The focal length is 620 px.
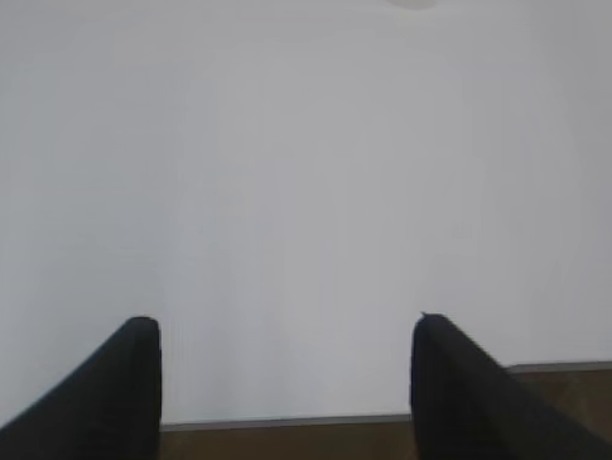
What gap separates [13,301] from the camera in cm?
36.4

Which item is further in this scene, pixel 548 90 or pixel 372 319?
pixel 548 90

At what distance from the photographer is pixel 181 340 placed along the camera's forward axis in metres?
0.361

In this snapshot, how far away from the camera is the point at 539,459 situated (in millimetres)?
77

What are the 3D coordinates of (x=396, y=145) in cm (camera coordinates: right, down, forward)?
(6.5, -6.0, 44.4)

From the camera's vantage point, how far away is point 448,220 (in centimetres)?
41.6

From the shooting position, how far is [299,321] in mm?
372

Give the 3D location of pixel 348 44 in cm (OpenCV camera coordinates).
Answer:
(3.4, -14.8, 49.1)

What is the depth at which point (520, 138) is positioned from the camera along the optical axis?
1.495ft

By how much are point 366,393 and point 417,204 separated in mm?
133

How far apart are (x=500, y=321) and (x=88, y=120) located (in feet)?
1.003

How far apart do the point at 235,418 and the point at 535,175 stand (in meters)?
0.261

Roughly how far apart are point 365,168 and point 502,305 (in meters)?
0.125

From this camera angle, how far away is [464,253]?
40.4cm

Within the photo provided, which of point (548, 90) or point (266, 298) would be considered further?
point (548, 90)

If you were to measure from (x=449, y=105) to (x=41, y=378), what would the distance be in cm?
33.2

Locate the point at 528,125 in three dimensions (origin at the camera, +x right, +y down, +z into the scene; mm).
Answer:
(162, -77, 462)

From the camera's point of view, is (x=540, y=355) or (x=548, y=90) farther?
(x=548, y=90)

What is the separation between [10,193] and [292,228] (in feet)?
0.610

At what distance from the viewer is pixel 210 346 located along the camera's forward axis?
0.360 meters

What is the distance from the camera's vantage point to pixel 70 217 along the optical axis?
15.53 inches
